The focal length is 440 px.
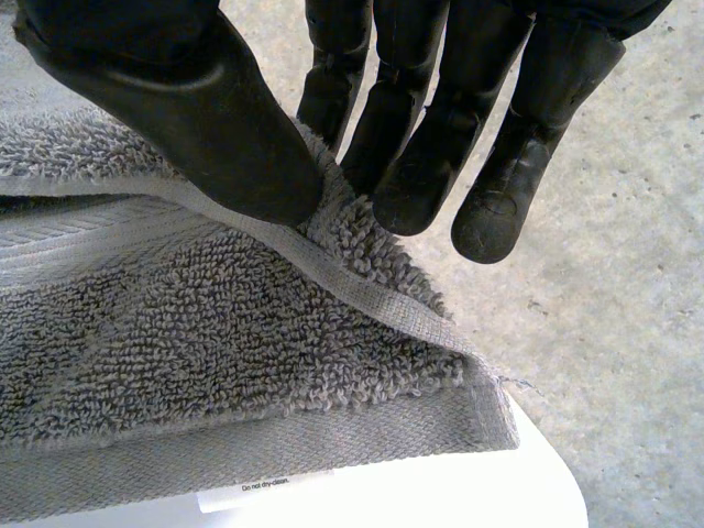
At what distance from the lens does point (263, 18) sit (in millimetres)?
649

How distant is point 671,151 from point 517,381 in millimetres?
323

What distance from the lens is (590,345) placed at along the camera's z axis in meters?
0.55

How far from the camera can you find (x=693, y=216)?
478mm

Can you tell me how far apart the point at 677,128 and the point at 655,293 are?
187 millimetres

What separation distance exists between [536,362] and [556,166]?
0.26 meters

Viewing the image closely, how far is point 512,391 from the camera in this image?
60.3 centimetres

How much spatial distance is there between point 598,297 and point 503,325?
0.12 meters

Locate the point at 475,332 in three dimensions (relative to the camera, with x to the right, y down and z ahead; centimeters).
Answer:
(17.9, 10.2, 60.9)

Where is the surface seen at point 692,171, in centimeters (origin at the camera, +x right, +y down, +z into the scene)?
(37.7, -9.8, 47.0)

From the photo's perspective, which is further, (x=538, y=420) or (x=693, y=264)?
(x=538, y=420)

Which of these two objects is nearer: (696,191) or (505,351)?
(696,191)

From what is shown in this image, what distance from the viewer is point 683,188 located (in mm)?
476

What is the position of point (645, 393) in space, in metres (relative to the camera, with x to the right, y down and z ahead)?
(0.370, 0.165, 0.534)

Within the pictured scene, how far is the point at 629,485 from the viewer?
56.3 centimetres

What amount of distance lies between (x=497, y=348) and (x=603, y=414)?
153 mm

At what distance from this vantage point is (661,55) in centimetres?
46.2

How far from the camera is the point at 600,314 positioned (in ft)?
1.76

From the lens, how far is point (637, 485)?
0.56 meters

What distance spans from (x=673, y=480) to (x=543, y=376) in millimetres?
192
